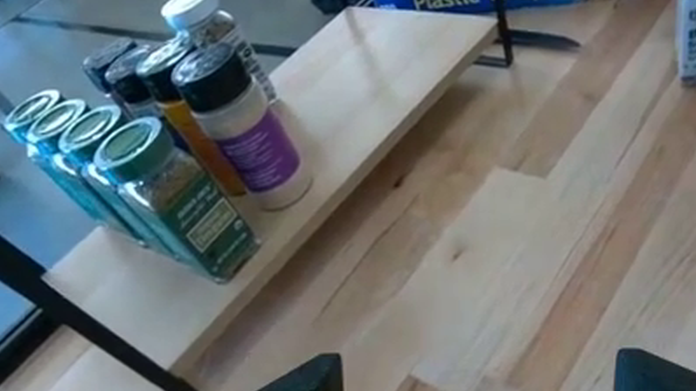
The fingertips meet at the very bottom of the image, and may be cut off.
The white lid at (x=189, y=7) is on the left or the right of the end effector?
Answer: left
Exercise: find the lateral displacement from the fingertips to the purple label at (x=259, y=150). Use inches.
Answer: left: 5 inches
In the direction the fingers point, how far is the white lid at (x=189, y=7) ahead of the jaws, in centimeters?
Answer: about 38 centimeters
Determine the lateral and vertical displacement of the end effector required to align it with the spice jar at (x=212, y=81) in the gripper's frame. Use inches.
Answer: left: 5 inches; up: 2 inches
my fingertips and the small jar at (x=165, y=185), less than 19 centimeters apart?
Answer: no
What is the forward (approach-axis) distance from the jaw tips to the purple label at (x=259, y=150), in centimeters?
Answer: about 29 centimeters
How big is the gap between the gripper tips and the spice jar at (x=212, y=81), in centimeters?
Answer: about 30 centimeters
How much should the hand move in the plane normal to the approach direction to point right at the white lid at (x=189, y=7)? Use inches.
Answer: left: 7 inches; up: 4 inches
